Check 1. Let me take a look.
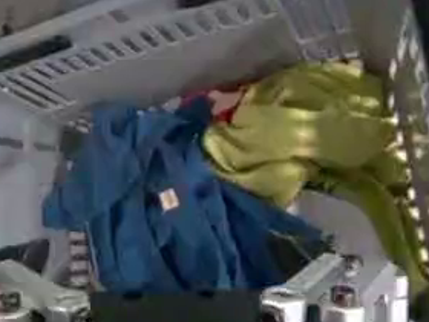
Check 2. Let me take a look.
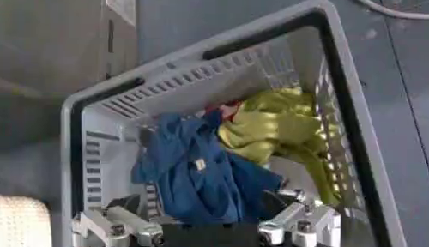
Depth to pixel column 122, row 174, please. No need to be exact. about 501 mm
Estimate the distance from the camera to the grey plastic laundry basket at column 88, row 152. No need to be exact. about 437 mm
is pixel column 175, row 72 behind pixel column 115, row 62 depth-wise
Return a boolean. false
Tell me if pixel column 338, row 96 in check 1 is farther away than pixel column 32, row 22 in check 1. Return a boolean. false
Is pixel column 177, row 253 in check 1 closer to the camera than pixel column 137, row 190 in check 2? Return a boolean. true
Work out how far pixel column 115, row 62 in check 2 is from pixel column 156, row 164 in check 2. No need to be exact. about 265 mm
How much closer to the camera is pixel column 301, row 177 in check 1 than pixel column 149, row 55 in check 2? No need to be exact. 278 mm
